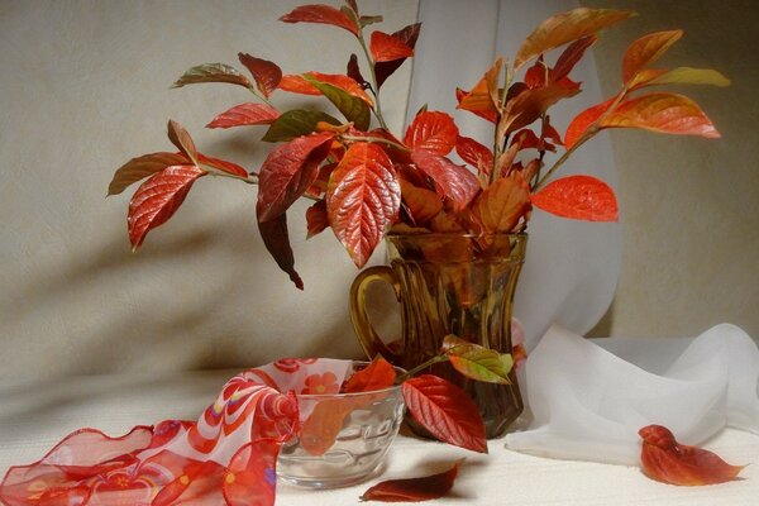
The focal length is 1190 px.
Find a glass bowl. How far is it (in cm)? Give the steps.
Position in the image: (340, 437)
Opposite edges: (280, 480), (400, 392)
Size in pixels = sqrt((400 - 280)^2 + (480 - 392)^2) = 149 px
Real size ≈ 10.3 cm
Depth = focal length * real size / size in pixels = 1190 * 10.3 / 149 = 82.3 cm
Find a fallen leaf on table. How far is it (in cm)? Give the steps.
Position in the image: (681, 461)
Opposite edges: (643, 447), (735, 478)
Size in pixels = sqrt((735 - 643)^2 + (478 - 447)^2) = 97 px
Real size ≈ 6.9 cm
Depth = focal length * real size / size in pixels = 1190 * 6.9 / 97 = 84.6 cm
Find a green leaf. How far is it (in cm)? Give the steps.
Position in the image: (211, 75)
Opposite edges: (171, 85), (247, 77)
Size in pixels = sqrt((247 - 171)^2 + (85 - 77)^2) = 76 px
Real size ≈ 6.0 cm
Depth = focal length * real size / size in pixels = 1190 * 6.0 / 76 = 93.9 cm
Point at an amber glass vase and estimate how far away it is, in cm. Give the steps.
Position in the image: (449, 306)
Opposite edges: (411, 235), (507, 428)
Size in pixels = sqrt((507 - 411)^2 + (428 - 235)^2) = 216 px
Real size ≈ 16.4 cm
Depth = focal length * real size / size in pixels = 1190 * 16.4 / 216 = 90.4 cm
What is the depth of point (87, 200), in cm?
114.6
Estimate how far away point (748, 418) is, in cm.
94.6
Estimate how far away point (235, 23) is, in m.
1.166
